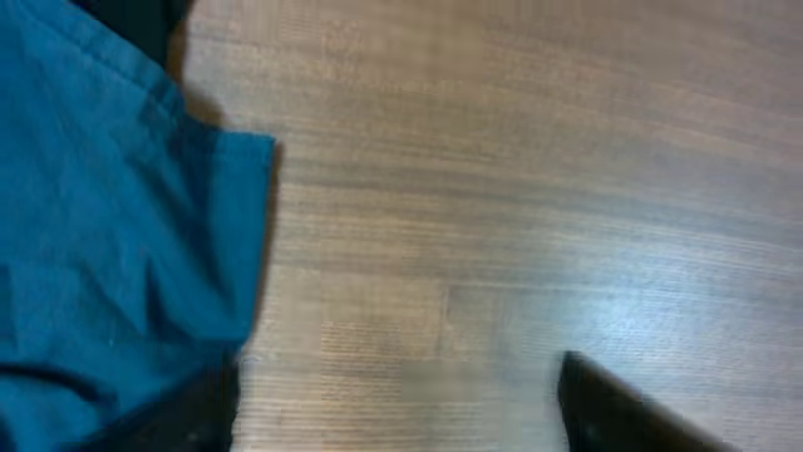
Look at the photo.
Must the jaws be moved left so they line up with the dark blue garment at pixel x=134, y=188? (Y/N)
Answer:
Y
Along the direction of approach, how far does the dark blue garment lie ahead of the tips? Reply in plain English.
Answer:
Close to 3.1 in.
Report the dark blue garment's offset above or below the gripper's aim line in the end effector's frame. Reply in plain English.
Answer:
Moving 0.6 in up aligns it.
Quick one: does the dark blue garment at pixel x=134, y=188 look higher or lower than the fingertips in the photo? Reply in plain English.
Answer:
The dark blue garment at pixel x=134, y=188 is higher in the photo.
